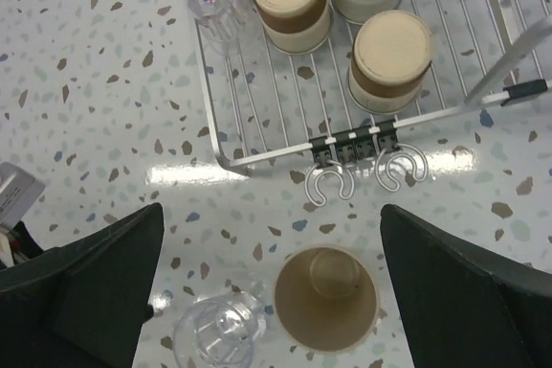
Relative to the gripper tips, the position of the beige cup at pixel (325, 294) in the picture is lower.
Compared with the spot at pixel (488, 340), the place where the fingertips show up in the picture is higher.
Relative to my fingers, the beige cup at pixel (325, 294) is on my right.
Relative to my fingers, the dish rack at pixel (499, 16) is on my right.
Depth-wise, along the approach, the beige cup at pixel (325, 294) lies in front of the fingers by 8.2 cm.
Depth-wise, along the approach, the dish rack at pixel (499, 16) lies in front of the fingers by 13.8 cm.
